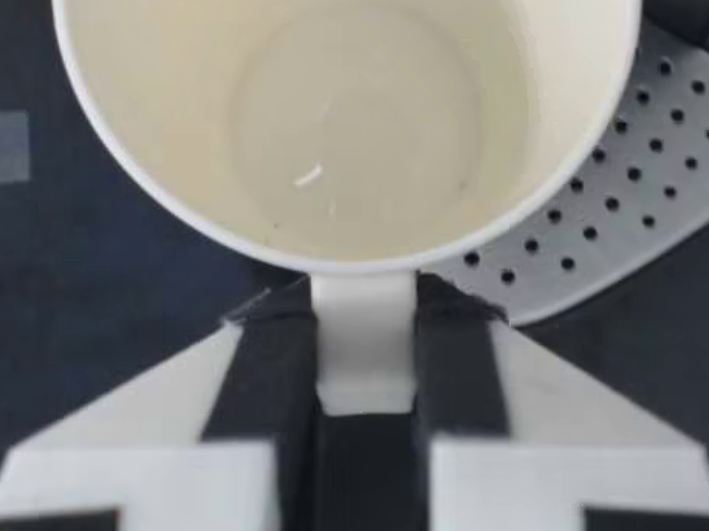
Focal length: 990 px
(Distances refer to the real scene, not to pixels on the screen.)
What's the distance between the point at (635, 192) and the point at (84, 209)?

0.138 metres

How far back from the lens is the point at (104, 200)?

0.259 metres

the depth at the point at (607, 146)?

0.231 metres

